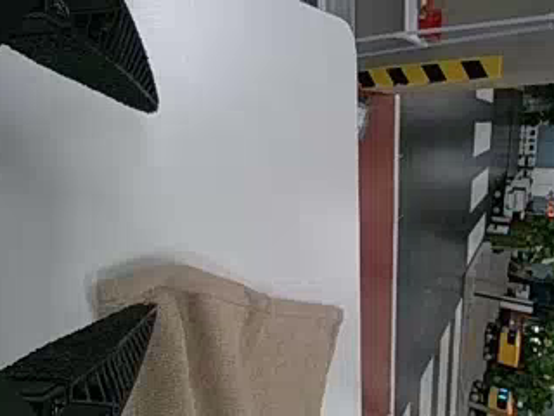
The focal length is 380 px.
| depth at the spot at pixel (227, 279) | 30.4 centimeters |
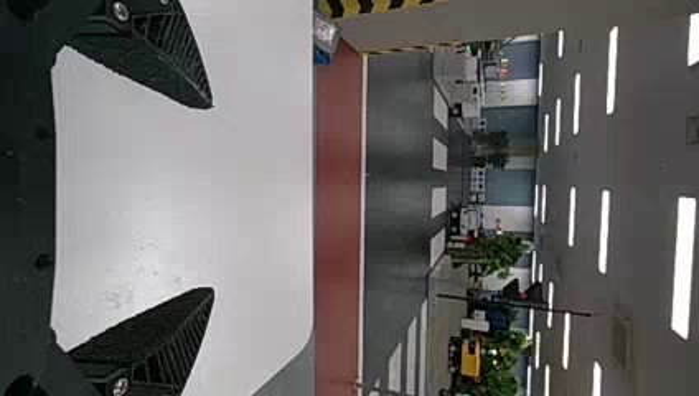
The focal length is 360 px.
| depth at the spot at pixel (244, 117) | 41.1 centimeters |
